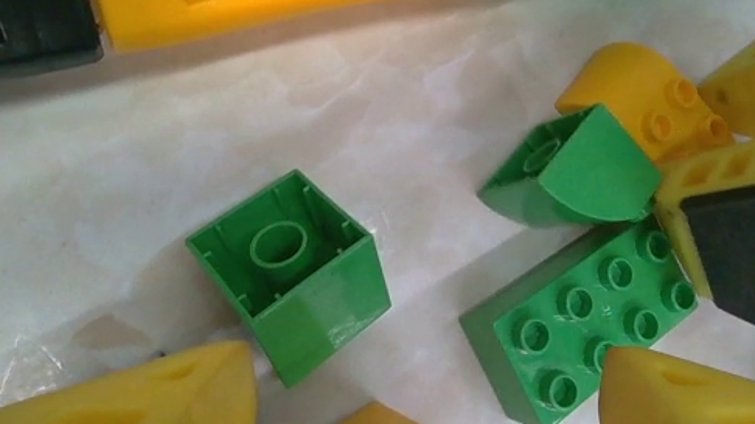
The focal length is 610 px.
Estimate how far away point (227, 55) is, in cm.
16.1
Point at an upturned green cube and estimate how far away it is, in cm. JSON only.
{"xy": [291, 295], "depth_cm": 12.5}
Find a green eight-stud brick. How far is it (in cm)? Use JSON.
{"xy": [581, 326], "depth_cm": 16.3}
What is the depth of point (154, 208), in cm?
14.7
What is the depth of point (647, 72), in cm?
19.5
